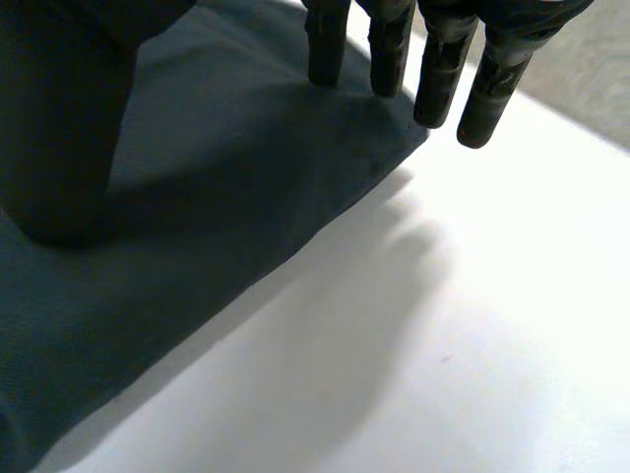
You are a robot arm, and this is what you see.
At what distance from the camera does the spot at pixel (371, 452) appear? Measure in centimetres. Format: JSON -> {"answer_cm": 22.4}
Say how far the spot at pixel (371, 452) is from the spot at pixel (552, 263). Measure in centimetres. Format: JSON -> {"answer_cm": 23.8}
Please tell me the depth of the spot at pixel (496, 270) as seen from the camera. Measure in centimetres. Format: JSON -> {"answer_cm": 32.5}
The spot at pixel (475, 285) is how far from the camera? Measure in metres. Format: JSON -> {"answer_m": 0.312}
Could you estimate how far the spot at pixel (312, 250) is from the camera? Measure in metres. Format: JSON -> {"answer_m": 0.298}
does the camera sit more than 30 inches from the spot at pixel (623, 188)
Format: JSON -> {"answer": false}
